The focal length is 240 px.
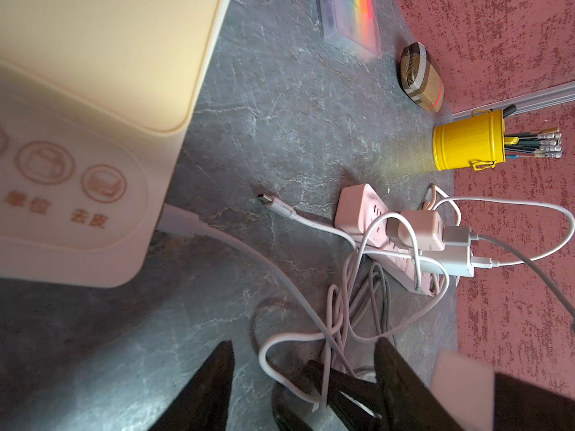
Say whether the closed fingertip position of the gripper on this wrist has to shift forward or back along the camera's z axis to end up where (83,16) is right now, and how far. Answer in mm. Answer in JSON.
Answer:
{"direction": "back", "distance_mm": 20}

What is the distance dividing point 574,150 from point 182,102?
86.4cm

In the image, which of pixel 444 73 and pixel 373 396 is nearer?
pixel 373 396

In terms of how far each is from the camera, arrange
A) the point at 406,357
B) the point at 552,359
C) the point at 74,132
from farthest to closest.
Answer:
the point at 552,359 > the point at 406,357 > the point at 74,132

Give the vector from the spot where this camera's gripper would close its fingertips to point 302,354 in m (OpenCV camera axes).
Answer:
(0.005, 0.050, 0.090)

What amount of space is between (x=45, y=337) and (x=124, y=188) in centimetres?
5.6

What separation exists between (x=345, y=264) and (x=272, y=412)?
0.394 ft

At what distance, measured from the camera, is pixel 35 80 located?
70 mm

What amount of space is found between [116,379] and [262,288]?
0.261 feet

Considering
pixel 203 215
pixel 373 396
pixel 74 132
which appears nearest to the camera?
pixel 74 132

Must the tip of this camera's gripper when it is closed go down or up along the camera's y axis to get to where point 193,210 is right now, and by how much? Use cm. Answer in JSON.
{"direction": "up", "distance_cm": 5.2}

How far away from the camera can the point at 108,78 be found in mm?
79

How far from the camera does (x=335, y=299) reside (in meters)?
0.216

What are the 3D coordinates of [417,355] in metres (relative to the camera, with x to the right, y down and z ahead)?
(0.211, 0.211, 0.378)

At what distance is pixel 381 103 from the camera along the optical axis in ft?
1.012

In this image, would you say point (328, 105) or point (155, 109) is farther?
point (328, 105)

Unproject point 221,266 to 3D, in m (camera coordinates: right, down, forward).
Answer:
(-0.037, 0.027, 0.141)

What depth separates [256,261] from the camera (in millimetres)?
158

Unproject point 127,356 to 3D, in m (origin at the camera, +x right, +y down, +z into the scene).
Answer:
(-0.068, 0.057, 0.109)

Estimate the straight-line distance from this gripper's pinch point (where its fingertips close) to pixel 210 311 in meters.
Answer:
0.063

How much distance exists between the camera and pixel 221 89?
14.5 cm

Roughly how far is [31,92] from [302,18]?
0.632ft

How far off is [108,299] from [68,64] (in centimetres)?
8.0

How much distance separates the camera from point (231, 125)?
5.86 inches

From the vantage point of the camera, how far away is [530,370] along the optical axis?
0.552 metres

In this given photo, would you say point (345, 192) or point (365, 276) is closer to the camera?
point (345, 192)

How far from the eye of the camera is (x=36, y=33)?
69 millimetres
